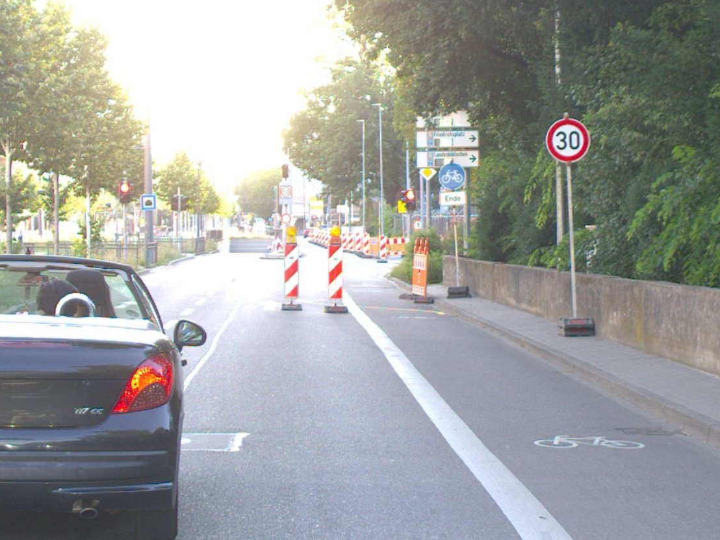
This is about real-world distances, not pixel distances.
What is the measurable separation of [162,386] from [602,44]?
85.1 ft

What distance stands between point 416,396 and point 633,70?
13.0 meters

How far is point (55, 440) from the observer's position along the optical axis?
9732 mm

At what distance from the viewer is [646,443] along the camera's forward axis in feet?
54.0

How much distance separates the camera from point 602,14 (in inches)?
1412

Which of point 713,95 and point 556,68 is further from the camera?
point 556,68

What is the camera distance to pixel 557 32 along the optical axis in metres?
42.0

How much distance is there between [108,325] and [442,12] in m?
32.5

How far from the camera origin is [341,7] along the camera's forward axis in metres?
47.5

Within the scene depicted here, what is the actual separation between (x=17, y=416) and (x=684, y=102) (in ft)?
57.4

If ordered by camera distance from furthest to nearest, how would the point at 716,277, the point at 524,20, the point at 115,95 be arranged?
the point at 115,95 → the point at 524,20 → the point at 716,277

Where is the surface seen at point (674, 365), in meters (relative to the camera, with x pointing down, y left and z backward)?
(1.00, -3.33, -23.64)

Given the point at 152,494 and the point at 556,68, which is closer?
the point at 152,494

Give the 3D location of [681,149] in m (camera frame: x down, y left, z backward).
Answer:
(-1.67, -4.47, -31.00)

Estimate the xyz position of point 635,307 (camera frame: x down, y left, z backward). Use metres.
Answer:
(0.47, -3.47, -28.06)

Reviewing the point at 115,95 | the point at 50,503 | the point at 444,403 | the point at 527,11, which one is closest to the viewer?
the point at 50,503

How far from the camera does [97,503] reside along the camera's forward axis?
32.1 ft

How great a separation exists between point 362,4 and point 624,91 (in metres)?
16.5

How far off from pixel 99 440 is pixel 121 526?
0.39 meters

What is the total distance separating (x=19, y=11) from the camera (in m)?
41.0

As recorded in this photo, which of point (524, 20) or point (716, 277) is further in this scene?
point (524, 20)

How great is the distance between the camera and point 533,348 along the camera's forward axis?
28906 millimetres

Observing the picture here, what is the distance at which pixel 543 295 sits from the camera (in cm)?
3917
